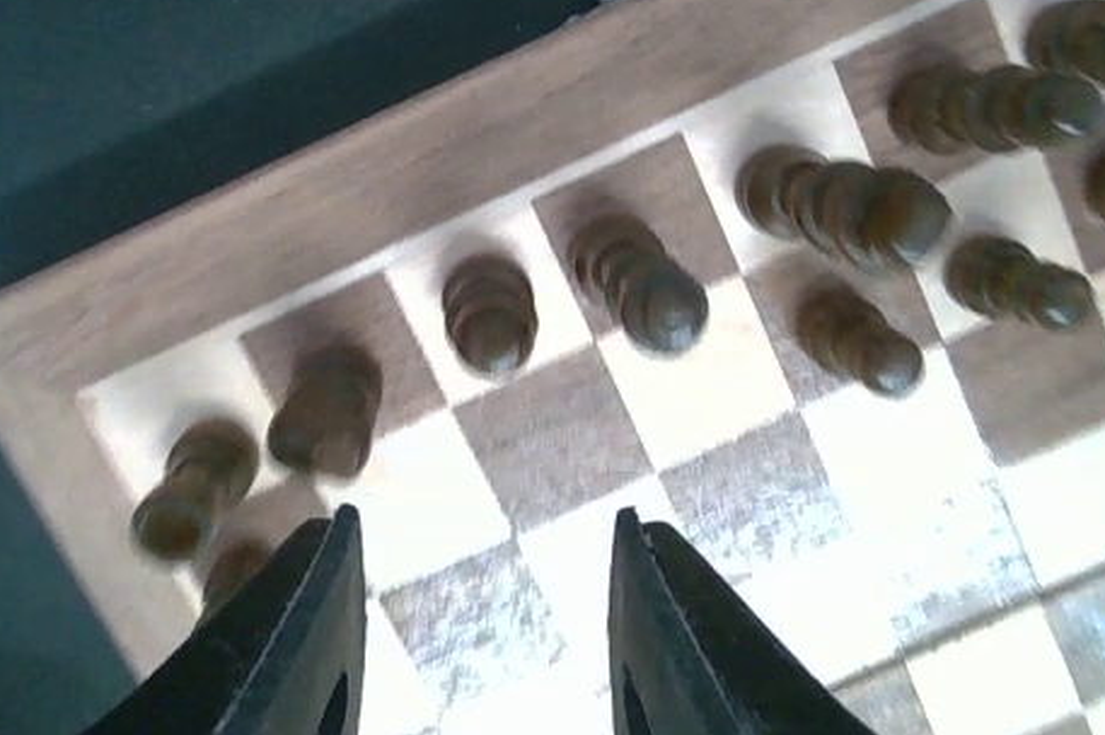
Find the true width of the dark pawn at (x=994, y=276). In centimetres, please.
1.2
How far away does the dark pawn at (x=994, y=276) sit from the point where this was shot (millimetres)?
170
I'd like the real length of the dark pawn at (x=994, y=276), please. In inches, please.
1.1
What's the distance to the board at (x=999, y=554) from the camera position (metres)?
0.190
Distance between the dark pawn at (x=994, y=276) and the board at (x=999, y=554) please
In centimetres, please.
6.2
